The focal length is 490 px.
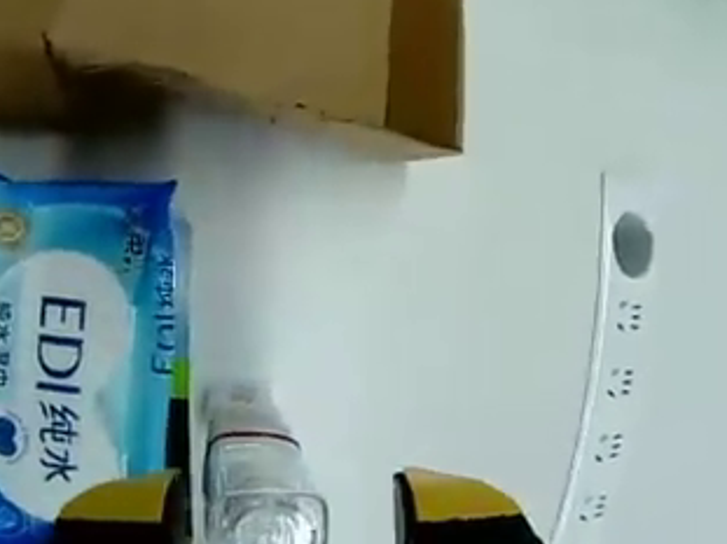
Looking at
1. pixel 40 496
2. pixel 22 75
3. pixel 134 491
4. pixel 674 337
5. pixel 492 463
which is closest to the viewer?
pixel 134 491

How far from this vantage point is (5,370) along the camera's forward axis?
0.146 m

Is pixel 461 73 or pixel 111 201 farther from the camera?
pixel 461 73

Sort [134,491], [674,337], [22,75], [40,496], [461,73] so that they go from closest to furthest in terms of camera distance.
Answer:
[134,491] → [22,75] → [40,496] → [461,73] → [674,337]

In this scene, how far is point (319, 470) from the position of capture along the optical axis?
0.224 meters

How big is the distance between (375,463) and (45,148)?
22.1 cm

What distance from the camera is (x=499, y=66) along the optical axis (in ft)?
0.855

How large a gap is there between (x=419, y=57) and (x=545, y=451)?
0.739ft

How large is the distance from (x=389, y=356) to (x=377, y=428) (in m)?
0.036

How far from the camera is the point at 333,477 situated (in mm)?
226

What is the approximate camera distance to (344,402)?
0.228m

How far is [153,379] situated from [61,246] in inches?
2.39

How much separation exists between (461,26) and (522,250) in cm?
12.1

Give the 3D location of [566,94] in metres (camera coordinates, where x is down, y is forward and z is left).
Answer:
(-0.108, 0.275, -0.130)

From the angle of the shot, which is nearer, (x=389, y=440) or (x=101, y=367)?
(x=101, y=367)

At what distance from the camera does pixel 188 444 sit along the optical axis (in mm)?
201

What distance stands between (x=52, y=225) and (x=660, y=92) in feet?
1.287

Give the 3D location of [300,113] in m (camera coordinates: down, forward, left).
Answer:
(-0.050, 0.148, 0.019)

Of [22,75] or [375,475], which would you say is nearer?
[22,75]

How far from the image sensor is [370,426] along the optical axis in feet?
0.762

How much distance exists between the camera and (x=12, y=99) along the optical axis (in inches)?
5.86

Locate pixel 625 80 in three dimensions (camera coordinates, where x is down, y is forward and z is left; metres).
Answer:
(-0.131, 0.294, -0.189)

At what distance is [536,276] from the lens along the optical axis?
0.262 m
